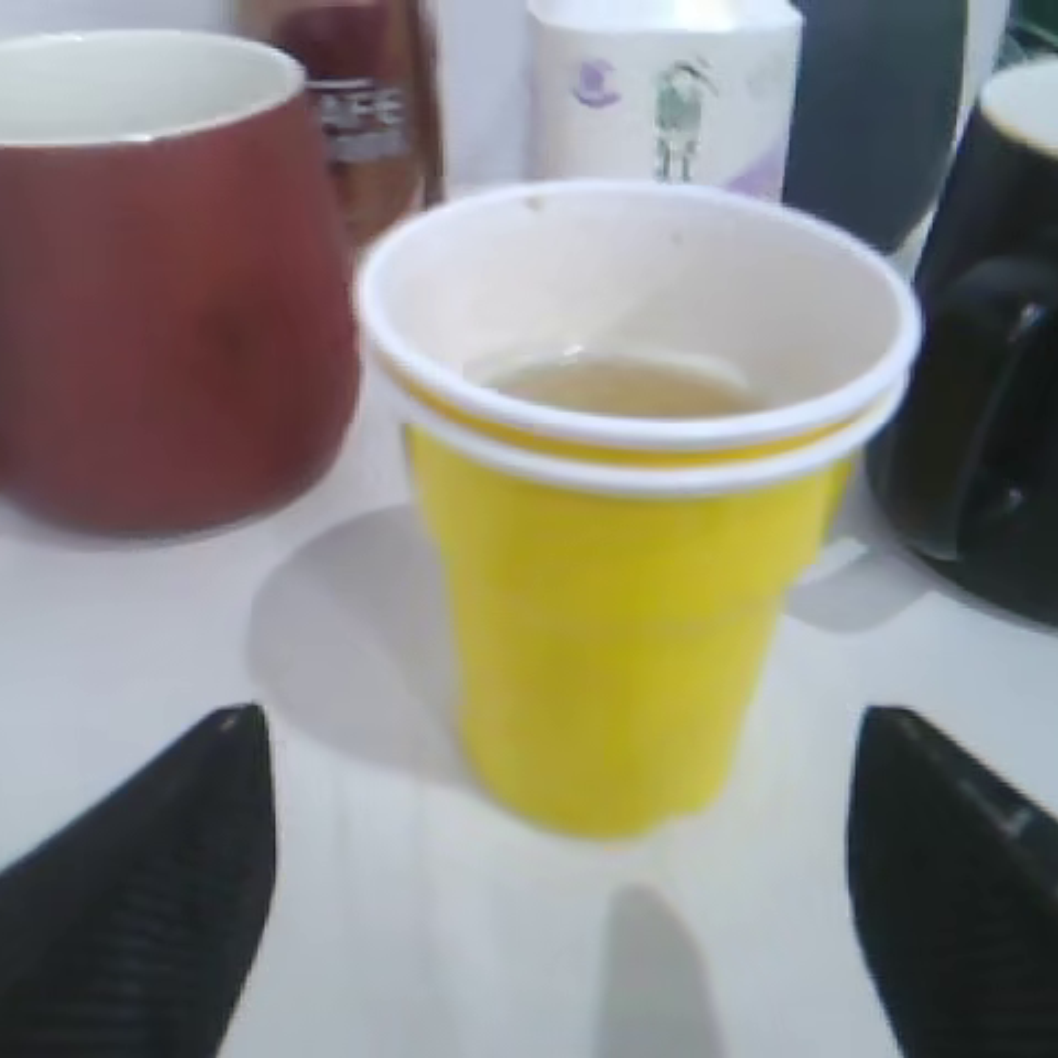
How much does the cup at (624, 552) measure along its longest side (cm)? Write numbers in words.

Eight centimetres

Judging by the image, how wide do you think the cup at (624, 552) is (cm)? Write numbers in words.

Six centimetres

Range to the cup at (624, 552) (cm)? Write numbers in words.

Thirteen centimetres

